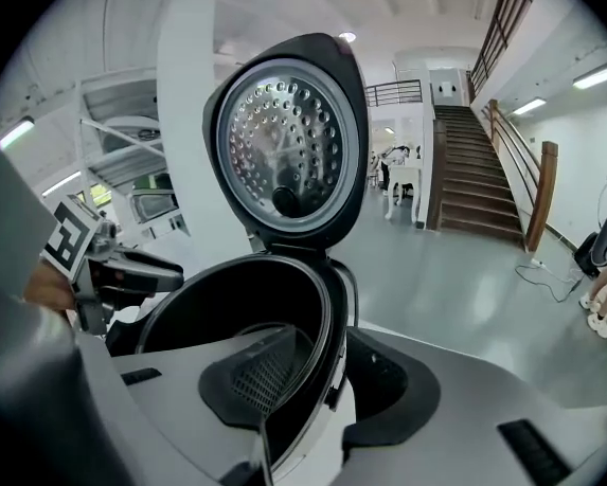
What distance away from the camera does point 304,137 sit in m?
0.165

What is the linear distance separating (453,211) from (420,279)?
1.280 metres

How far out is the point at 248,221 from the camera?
28.1 centimetres

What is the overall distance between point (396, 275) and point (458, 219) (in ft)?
4.198

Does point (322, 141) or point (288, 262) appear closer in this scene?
point (322, 141)

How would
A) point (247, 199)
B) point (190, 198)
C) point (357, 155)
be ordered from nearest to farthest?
point (357, 155) < point (247, 199) < point (190, 198)

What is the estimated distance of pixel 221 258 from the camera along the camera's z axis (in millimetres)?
807

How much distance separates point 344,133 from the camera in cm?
13.9

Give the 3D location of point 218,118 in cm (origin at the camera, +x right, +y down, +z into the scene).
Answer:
(-13.1, -18.9, 19.6)

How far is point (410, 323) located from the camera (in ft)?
2.753

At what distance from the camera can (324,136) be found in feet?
0.502

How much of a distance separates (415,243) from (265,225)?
1.828 meters

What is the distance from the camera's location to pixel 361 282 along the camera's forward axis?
1.274 m

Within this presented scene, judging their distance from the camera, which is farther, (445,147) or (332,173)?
(445,147)

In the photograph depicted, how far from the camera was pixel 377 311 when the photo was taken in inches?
39.07

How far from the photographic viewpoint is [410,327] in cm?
81.6

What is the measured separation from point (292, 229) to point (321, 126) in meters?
0.143

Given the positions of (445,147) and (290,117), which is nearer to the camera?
(290,117)

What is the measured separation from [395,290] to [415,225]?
1230mm

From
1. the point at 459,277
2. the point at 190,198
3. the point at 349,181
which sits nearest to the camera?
the point at 349,181

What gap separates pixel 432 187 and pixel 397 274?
1.123m

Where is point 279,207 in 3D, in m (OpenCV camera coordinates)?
(-0.037, -0.055, 0.242)

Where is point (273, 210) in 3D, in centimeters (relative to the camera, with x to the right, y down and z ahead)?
(-4.8, -5.3, 25.4)
